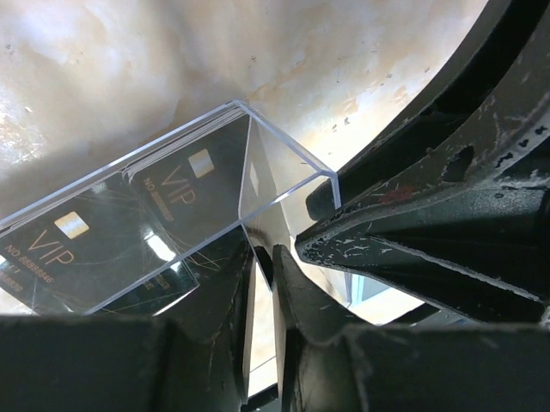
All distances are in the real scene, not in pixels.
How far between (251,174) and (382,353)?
11.9 cm

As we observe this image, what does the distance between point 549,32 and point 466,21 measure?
0.439 feet

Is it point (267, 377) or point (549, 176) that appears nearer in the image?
point (549, 176)

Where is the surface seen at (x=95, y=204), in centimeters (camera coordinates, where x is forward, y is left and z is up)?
(15.1, 7.4, 0.1)

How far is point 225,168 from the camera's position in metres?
0.155

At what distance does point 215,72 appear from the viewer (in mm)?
144

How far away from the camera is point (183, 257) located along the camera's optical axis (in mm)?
160

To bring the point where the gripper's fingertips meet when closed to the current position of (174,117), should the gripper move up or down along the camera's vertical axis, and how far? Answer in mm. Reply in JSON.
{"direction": "up", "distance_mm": 55}

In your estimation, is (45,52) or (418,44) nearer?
(45,52)

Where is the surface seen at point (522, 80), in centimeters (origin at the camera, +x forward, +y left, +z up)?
(6.8, -4.5, 2.3)

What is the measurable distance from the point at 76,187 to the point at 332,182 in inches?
4.06

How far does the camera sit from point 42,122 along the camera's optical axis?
0.130 meters

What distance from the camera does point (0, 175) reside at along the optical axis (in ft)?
0.445

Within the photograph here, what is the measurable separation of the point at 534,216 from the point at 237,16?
11.3 cm

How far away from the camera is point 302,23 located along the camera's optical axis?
14.5cm

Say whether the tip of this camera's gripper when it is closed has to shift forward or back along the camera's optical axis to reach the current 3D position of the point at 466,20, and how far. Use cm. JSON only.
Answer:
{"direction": "forward", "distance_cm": 2.5}

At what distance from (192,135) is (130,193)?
35mm

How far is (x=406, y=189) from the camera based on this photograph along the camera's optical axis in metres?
0.098

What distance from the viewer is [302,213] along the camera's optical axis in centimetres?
15.4

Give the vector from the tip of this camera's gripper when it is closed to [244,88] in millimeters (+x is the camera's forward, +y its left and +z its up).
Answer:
(4, 7, 68)

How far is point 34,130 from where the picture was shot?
13.1 cm

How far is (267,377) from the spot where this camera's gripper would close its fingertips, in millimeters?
251

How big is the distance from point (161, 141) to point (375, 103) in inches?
4.12

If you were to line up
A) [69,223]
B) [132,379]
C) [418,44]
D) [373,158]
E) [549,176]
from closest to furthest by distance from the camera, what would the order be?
[132,379]
[549,176]
[373,158]
[69,223]
[418,44]

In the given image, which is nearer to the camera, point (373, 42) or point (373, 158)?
point (373, 158)

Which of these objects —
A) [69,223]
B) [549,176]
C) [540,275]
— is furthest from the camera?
[69,223]

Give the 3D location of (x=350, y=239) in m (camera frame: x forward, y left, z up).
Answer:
(0.126, -0.025, -0.011)
